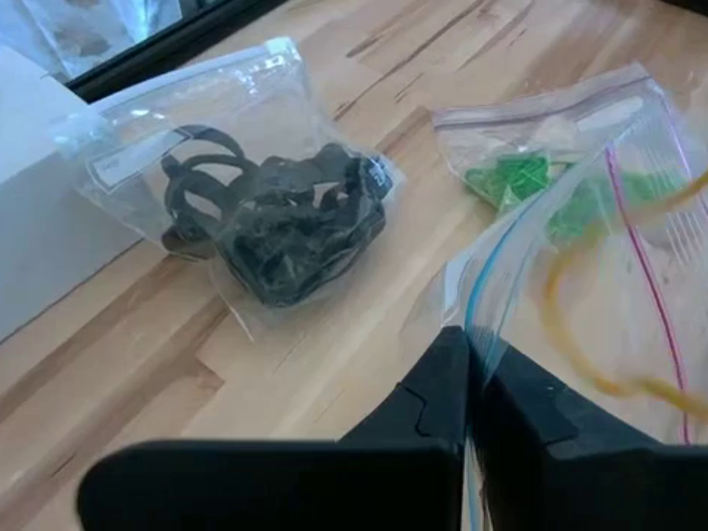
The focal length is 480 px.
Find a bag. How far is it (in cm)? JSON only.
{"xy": [226, 171], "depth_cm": 25.6}
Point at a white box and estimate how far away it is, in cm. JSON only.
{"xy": [27, 238], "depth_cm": 23.4}
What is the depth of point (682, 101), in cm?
38.9
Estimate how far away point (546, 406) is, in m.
0.068
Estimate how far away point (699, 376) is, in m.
0.259
